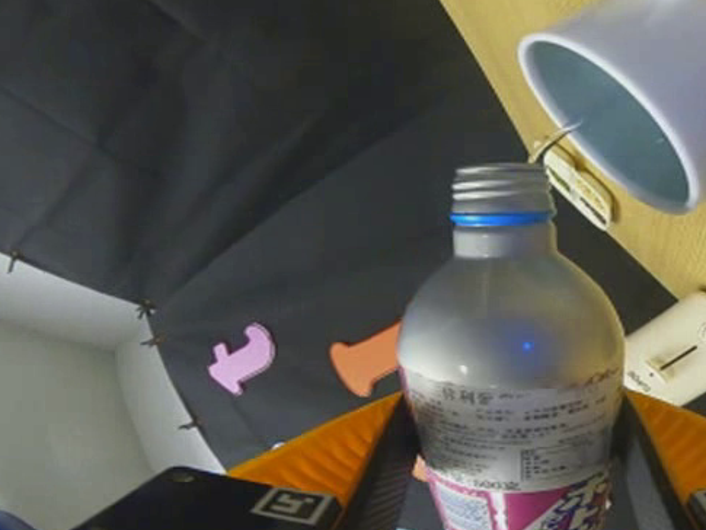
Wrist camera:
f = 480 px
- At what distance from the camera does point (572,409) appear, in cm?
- 9.9 cm
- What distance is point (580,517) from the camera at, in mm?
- 109 mm
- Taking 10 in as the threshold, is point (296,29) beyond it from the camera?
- yep
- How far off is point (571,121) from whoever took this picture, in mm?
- 129 mm
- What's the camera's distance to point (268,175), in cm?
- 94.6 cm
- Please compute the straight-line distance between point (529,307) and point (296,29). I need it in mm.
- 701 mm
